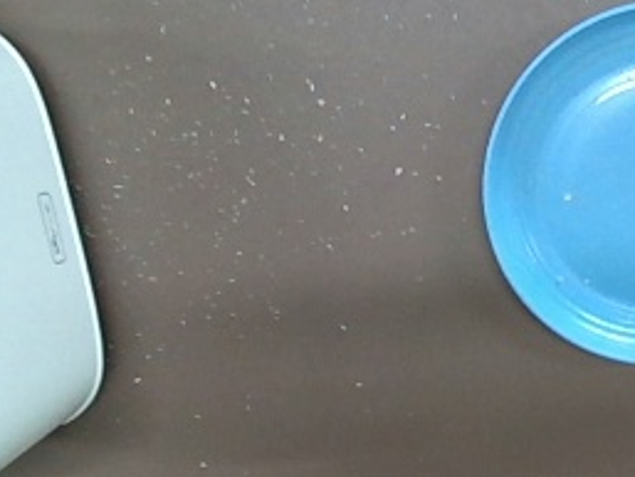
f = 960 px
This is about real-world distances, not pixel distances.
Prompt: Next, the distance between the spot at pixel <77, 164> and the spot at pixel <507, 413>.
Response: Roughly 28.2 cm.

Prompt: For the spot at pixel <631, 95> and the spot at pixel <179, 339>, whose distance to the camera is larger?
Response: Looks like the spot at pixel <179, 339>.

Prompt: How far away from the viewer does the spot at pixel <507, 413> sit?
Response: The spot at pixel <507, 413> sits about 55.6 cm away.

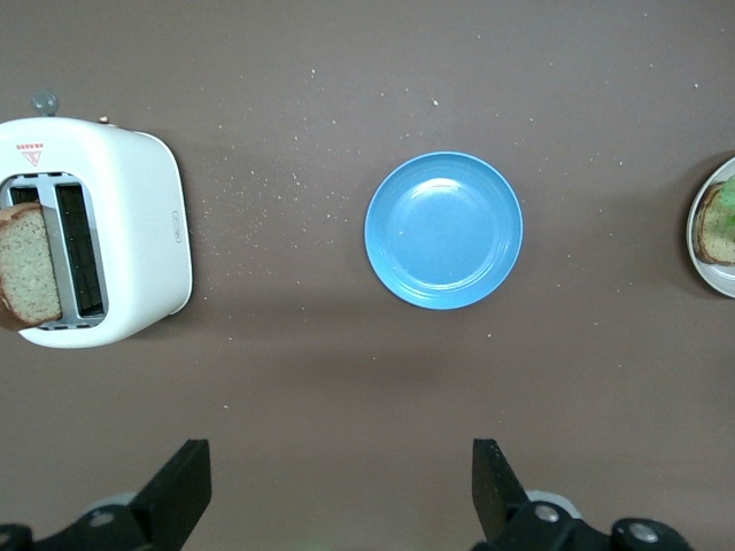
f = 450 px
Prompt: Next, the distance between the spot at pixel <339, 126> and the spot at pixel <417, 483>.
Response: Roughly 51.0 cm.

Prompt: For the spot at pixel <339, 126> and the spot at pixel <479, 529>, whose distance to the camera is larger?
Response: Looks like the spot at pixel <479, 529>.

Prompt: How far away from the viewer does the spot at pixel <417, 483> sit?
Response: The spot at pixel <417, 483> sits about 64.9 cm away.

